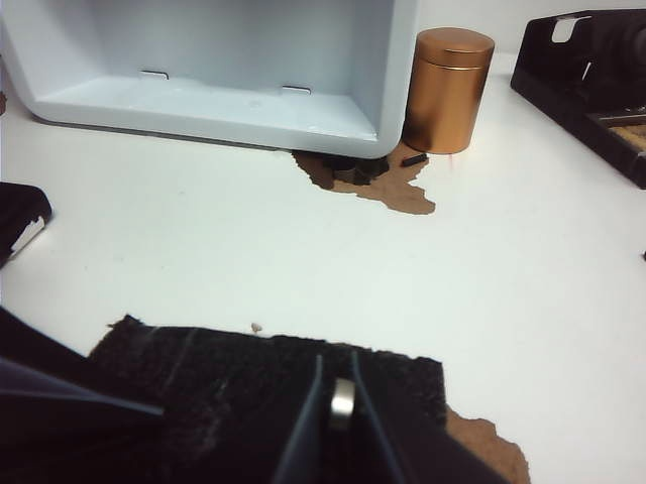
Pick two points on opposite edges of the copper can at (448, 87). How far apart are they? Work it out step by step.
True size ≈ 7.2 cm
Edge pixels: (439, 152), (457, 29)
Size in the image = √((457 - 439)² + (152 - 29)²) = 124 px
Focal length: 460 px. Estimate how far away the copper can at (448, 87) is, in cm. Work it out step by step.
Distance from the camera = focal length · true size / size in the image = 460 · 7.2 / 124 = 26.7 cm
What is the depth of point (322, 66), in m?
0.291
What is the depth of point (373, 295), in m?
0.200
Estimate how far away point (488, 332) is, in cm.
18.9
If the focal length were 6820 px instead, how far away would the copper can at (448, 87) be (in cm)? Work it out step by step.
Distance from the camera = focal length · true size / size in the image = 6820 · 7.2 / 124 = 396.0 cm
